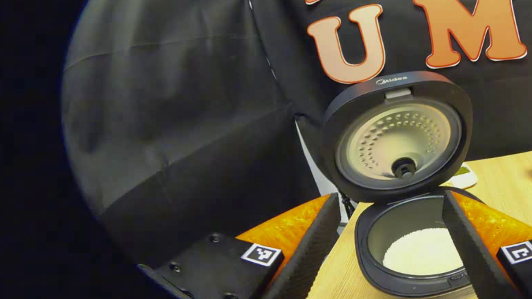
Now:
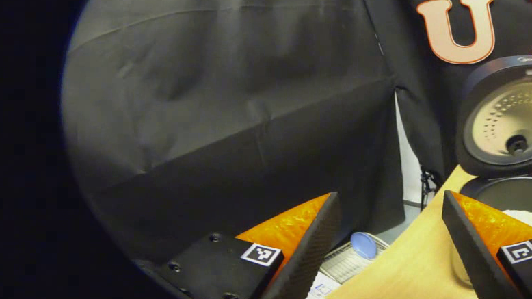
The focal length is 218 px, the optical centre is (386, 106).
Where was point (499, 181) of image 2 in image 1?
[398, 204]
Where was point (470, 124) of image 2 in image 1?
[342, 156]
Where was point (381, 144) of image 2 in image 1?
[290, 174]
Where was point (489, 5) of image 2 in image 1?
[378, 18]
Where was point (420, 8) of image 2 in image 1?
[310, 29]
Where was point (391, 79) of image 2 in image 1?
[288, 107]
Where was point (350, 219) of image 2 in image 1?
hidden
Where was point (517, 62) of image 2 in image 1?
[374, 87]
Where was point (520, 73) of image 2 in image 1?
[380, 98]
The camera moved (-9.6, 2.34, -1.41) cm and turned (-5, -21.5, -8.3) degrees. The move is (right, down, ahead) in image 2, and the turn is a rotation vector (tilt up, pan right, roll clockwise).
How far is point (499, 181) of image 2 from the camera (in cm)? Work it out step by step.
Same point in image 1: (398, 204)
Lens distortion: too large to triangulate
Depth by eye ≈ 38.1 cm
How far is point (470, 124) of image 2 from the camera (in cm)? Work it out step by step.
Same point in image 1: (342, 156)
Lens distortion: too large to triangulate
Depth by eye ≈ 34.6 cm
